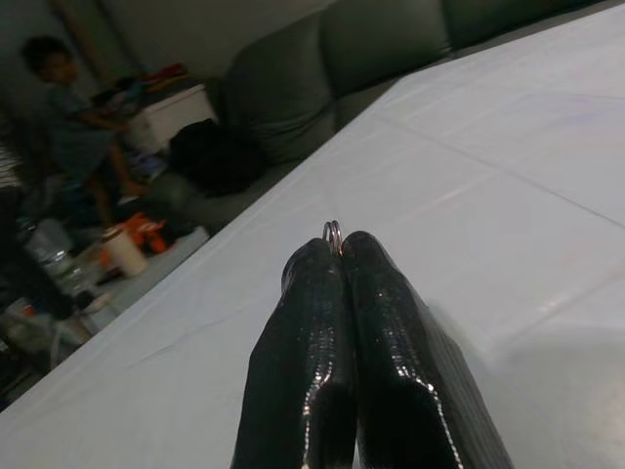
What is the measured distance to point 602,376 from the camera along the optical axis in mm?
127

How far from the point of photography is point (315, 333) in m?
0.061

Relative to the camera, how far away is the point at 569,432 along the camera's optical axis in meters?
0.116

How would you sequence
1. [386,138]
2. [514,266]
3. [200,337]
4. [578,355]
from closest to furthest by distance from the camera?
[578,355] < [514,266] < [200,337] < [386,138]

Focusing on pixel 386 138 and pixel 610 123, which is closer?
pixel 610 123

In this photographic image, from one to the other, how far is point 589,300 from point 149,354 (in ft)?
0.762

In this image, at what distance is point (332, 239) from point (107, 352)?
22.0 cm

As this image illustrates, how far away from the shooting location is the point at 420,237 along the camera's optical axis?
9.60 inches

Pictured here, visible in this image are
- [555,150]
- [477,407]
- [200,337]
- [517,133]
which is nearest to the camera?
[477,407]

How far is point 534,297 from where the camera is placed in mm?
166

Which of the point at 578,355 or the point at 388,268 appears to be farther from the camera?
the point at 578,355

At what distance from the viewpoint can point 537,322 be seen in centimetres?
15.5

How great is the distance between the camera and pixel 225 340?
22.4cm

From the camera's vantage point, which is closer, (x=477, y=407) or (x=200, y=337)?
(x=477, y=407)

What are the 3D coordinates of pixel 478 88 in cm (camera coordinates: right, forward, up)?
(21.9, 51.6, 19.1)

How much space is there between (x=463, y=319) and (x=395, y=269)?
0.364 ft

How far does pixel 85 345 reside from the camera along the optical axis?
0.286 metres

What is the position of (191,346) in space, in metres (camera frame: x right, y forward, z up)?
(-0.071, 0.232, -0.067)

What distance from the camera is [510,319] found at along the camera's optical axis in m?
0.161

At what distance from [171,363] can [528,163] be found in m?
0.268

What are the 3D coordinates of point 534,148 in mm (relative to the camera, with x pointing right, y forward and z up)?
(168, 295, 64)

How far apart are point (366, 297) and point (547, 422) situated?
9.4 centimetres

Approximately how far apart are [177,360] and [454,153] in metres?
0.275
